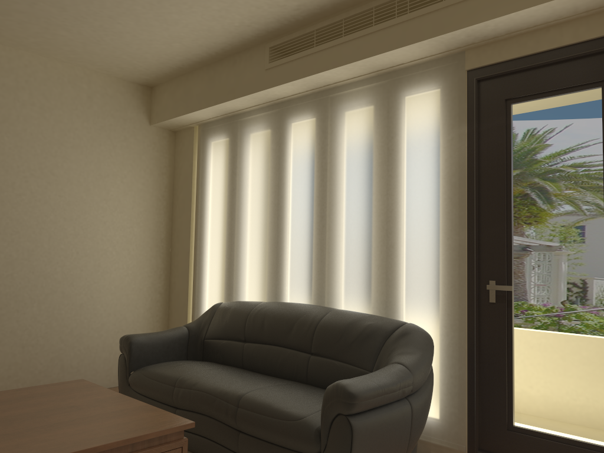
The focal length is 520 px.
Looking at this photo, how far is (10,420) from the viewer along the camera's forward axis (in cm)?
240

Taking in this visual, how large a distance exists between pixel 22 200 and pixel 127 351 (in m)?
1.67

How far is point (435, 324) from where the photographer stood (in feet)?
11.0

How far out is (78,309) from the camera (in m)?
4.79

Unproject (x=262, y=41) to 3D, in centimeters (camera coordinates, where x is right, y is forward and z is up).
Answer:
(-32, 422, 149)

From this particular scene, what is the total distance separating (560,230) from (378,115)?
1.47 m

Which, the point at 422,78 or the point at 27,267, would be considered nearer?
the point at 422,78

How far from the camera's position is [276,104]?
4498 mm

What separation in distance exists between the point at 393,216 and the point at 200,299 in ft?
7.57

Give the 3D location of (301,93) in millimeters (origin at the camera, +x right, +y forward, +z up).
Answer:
(-2, 4232, 1076)

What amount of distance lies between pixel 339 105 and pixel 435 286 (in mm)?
1577

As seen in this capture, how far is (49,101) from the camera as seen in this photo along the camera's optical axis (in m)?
4.66

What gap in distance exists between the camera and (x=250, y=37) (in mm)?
4148

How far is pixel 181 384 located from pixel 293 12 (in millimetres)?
2676

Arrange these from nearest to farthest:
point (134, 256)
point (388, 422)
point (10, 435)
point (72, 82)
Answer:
point (10, 435)
point (388, 422)
point (72, 82)
point (134, 256)

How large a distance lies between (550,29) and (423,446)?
2638mm

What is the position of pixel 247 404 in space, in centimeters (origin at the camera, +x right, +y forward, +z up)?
(-31, 299, -102)

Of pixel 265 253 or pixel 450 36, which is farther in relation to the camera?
pixel 265 253

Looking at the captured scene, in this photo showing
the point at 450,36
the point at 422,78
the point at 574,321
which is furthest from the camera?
the point at 422,78

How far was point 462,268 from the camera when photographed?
3236 mm

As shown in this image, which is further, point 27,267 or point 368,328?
point 27,267

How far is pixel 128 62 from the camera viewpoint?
4.72 m

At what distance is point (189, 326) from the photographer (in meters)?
4.38
